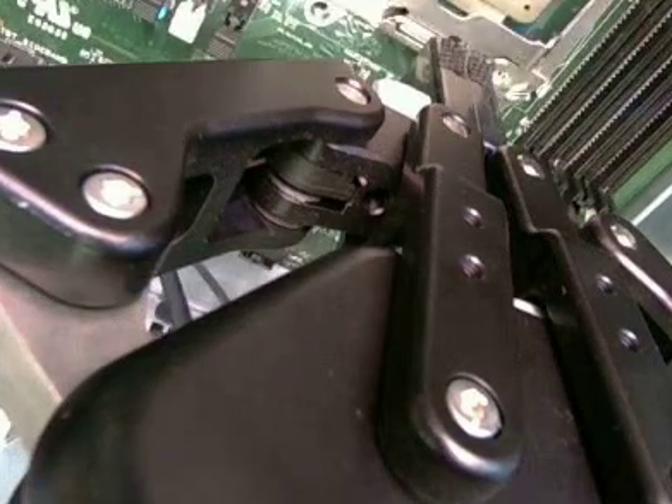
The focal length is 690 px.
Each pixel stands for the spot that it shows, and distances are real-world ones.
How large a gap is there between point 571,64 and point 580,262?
10.8 centimetres

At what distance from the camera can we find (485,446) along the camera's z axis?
6.6 cm

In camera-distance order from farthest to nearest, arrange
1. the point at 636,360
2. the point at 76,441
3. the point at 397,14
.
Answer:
the point at 397,14 → the point at 636,360 → the point at 76,441

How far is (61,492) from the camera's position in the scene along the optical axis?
5.8 cm

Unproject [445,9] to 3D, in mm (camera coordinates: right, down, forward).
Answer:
(29, -65, 177)

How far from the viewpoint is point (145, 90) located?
0.092 meters

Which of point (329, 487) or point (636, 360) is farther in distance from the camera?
point (636, 360)

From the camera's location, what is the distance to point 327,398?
0.071 metres

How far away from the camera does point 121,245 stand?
0.072 metres

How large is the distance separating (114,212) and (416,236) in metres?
0.039

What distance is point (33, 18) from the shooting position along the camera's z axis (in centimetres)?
19.9

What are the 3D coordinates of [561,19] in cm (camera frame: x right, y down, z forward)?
(6.2, -6.4, 18.0)

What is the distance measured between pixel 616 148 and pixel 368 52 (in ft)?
0.273

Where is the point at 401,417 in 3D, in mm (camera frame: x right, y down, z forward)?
(6, 16, 67)

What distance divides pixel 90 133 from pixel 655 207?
0.616 feet

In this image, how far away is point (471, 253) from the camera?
0.092 metres

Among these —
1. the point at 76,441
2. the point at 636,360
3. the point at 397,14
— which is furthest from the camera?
the point at 397,14

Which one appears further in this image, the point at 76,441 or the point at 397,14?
the point at 397,14

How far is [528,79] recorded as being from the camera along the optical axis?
0.633 feet

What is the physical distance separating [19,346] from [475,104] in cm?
10.7

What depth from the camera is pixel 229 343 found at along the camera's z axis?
0.233 ft

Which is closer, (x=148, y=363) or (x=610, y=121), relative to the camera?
(x=148, y=363)

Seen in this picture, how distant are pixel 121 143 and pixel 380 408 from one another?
43 mm
